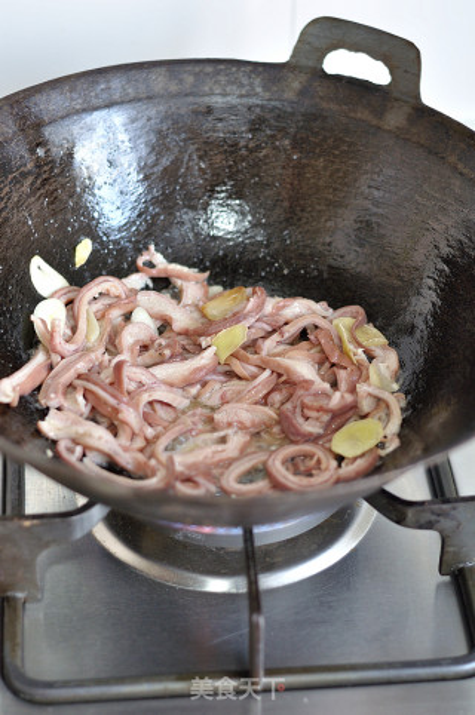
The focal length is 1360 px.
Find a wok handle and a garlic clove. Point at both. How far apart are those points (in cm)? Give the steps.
Wok handle: pixel (361, 42), depth ≈ 87.5 cm
Garlic clove: pixel (45, 278), depth ≈ 89.1 cm
Difference in the image plane ≈ 25.4 cm
Depth difference = 89.1 - 87.5 = 1.6 cm
Straight-line distance = √(difference in the image plane² + depth difference²) = √(25.4² + 1.6²) = 25.5 cm
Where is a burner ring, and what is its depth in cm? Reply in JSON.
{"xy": [226, 559], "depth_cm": 80.4}
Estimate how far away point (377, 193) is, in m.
0.916
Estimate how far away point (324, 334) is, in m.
0.888
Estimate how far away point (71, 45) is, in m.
0.985
